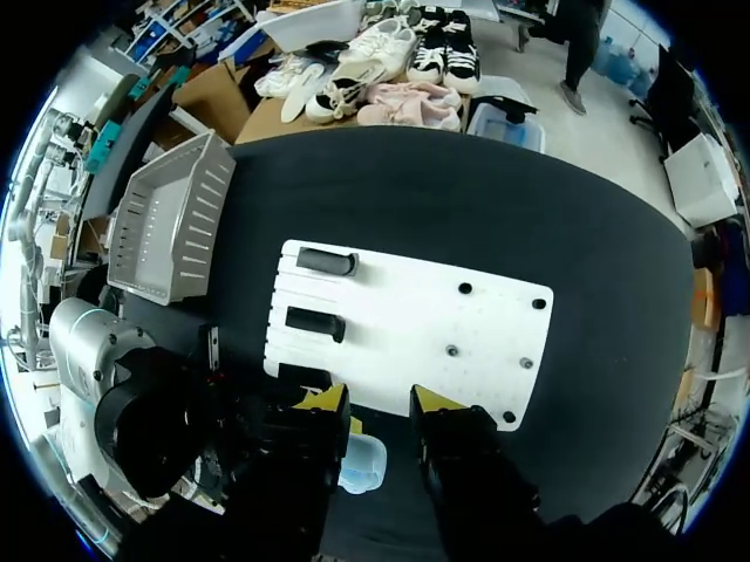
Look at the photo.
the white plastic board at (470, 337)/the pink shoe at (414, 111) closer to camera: white plastic board
